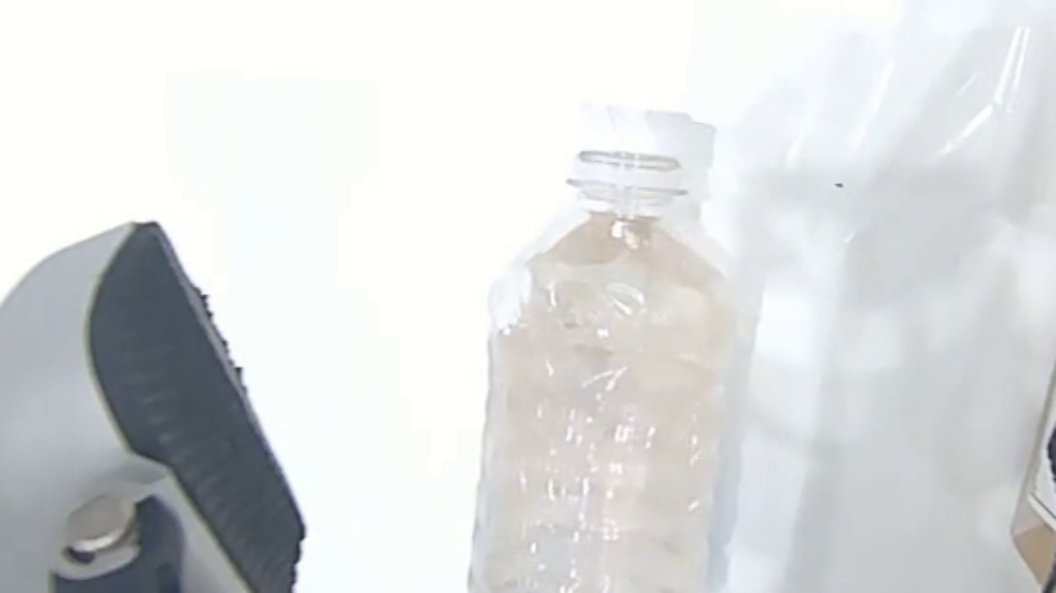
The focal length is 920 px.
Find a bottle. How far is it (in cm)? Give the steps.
Position in the image: (615, 331)
Edge pixels: (484, 439), (718, 462)
Size in pixels = √((718 − 484)² + (462 − 439)²) = 235 px
Actual size ≈ 6.9 cm
Distance from the camera = focal length × actual size / size in pixels = 920 × 6.9 / 235 = 27.0 cm
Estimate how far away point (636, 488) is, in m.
0.263
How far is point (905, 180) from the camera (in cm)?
26.9
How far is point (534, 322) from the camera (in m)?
0.261
